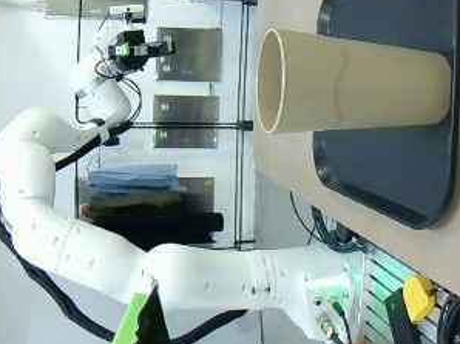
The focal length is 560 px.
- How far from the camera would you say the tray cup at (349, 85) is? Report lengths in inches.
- 17.3 inches or so.
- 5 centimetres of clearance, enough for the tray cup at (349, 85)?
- no
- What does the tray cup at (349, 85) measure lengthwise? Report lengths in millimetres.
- Best guess, 169 millimetres.
